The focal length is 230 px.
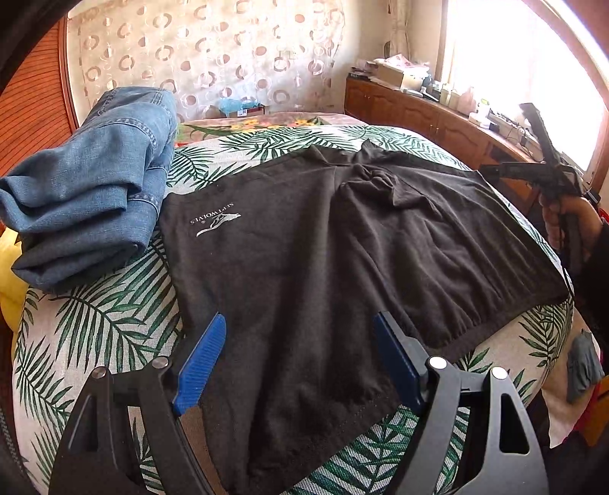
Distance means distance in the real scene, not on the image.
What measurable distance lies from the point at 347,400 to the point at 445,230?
0.563 feet

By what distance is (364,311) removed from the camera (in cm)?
12.9

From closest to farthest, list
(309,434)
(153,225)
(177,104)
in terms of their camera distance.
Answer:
(309,434) < (153,225) < (177,104)

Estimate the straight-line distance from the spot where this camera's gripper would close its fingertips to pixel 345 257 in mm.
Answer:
52

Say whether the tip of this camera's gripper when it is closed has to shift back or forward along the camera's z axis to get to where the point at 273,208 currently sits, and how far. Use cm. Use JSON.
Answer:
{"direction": "forward", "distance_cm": 6.5}

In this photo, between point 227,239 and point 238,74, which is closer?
point 227,239

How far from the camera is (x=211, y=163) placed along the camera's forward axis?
0.865 feet

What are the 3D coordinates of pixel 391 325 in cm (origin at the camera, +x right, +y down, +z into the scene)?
(4.0, 3.0, 9.4)

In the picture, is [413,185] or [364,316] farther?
[413,185]

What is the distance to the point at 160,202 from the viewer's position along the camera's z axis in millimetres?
179

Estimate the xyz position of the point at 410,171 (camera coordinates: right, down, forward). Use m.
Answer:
(0.135, -0.102, 0.249)

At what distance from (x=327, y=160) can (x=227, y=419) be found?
0.847ft

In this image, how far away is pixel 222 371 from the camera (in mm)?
104

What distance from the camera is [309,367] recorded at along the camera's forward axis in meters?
0.109

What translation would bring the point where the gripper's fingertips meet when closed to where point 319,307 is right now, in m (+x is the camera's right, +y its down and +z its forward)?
(0.012, -0.006, 0.001)

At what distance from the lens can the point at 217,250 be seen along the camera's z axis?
0.531ft

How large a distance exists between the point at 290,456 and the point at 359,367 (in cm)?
5.7

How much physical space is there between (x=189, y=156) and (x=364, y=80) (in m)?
1.947

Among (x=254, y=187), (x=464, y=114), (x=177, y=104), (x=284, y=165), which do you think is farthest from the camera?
(x=177, y=104)

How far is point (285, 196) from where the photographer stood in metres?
0.207

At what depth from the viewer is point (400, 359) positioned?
77 mm

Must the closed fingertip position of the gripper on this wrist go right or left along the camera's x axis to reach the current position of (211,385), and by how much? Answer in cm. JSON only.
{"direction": "left", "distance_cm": 4.3}

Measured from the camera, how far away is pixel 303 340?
11.8cm

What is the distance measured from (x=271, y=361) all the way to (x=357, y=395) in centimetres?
4.7

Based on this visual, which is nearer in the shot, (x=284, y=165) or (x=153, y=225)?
(x=153, y=225)

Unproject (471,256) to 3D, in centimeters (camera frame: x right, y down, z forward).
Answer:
(15.1, 0.0, 16.5)

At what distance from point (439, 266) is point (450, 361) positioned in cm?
7.4
